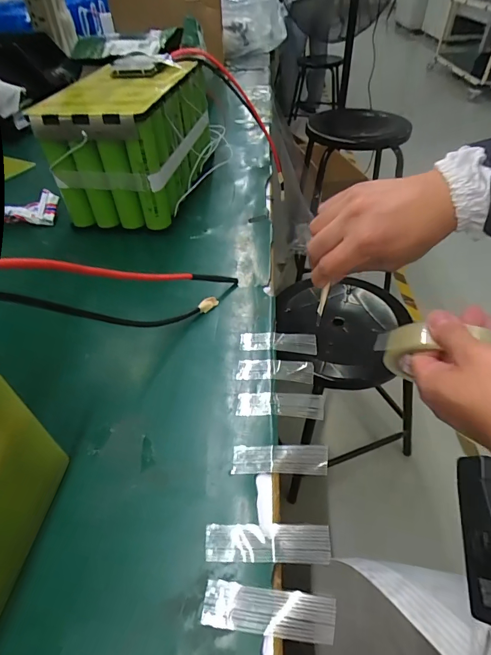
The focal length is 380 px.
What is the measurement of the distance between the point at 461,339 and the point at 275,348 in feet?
0.479

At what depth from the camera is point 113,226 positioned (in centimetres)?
48.7

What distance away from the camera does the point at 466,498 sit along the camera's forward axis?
0.187 m

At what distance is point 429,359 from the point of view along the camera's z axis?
1.023 feet

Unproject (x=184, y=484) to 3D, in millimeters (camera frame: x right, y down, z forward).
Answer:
(-41, 106, 255)

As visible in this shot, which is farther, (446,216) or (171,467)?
(446,216)

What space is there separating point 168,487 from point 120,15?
1.307m

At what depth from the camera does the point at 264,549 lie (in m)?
0.225

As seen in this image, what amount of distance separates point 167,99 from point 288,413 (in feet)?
1.257

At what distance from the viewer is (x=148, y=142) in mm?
416

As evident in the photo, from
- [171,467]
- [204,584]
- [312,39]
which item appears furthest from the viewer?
[312,39]

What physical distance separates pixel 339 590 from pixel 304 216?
1026mm

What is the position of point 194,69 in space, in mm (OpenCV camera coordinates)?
(-72, -367, 539)

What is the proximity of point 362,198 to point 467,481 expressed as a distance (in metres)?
0.223

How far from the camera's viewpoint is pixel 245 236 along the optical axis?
478 mm

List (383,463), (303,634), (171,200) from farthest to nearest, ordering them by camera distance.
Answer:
(383,463), (171,200), (303,634)

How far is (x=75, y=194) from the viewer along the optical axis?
1.528 ft

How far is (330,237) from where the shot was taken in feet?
1.072

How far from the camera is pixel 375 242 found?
1.016ft

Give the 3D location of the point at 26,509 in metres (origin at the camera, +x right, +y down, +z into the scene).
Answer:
(-0.130, 0.108, 0.225)

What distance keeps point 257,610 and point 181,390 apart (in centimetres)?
16.1

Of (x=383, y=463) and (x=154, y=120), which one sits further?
(x=383, y=463)

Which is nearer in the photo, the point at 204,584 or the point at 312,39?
the point at 204,584
